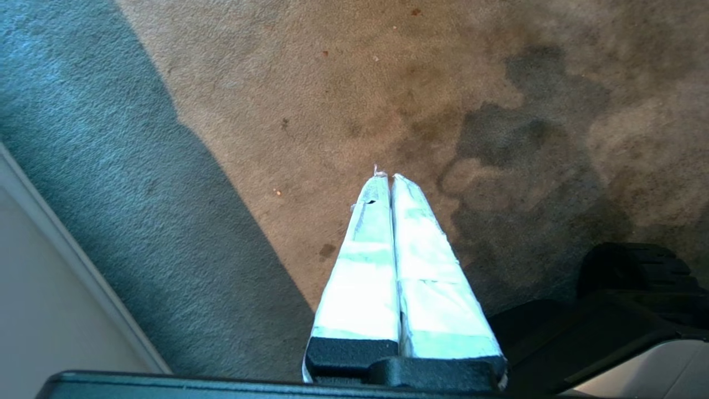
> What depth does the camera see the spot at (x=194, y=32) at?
The spot at (x=194, y=32) sits about 0.458 m away.
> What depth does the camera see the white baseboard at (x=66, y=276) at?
The white baseboard at (x=66, y=276) sits about 0.356 m away.
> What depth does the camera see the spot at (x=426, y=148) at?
The spot at (x=426, y=148) sits about 0.483 m away.
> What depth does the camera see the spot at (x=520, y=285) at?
The spot at (x=520, y=285) sits about 0.526 m away.
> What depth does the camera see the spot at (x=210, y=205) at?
The spot at (x=210, y=205) sits about 0.513 m away.
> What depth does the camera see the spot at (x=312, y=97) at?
The spot at (x=312, y=97) sits about 0.472 m away.
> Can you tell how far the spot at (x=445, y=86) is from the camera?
Maybe 0.463 m.
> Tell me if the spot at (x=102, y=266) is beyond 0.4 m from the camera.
yes
